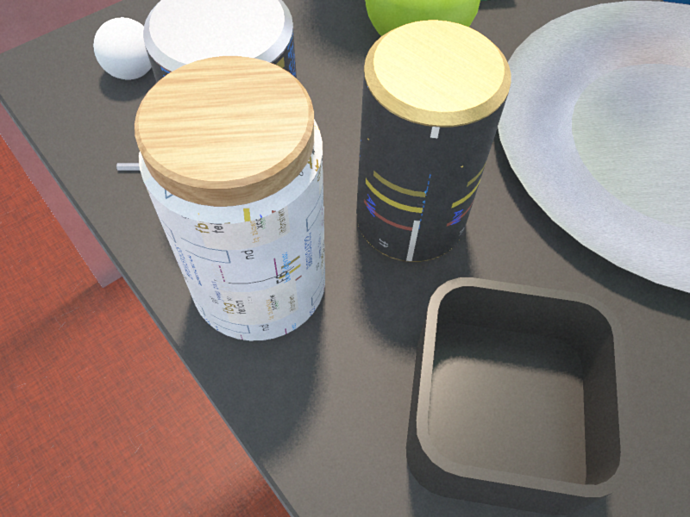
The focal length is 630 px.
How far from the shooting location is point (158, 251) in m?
0.37

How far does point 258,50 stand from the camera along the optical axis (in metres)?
0.30

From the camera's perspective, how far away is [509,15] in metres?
0.48

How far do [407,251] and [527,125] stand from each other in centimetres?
12.8

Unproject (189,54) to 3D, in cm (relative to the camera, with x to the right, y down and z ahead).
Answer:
(-7.4, -9.6, 29.9)

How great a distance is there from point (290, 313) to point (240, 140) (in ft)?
0.37

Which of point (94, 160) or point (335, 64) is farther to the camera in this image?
point (335, 64)

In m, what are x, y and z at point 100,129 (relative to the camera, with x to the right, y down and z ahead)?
(-0.162, -0.085, 0.419)

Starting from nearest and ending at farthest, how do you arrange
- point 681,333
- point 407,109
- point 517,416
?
point 407,109, point 517,416, point 681,333

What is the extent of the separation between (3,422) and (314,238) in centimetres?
109.3

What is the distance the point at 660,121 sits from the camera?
1.395 ft

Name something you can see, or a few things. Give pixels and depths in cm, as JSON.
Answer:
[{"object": "ball", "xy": [122, 48], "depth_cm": 41.1}, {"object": "can", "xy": [426, 135], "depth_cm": 27.4}]

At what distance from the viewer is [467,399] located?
0.33m

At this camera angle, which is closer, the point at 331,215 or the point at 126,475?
the point at 331,215

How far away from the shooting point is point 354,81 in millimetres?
445

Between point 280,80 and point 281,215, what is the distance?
55 millimetres

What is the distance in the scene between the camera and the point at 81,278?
4.263ft

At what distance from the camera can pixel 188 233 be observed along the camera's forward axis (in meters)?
0.25
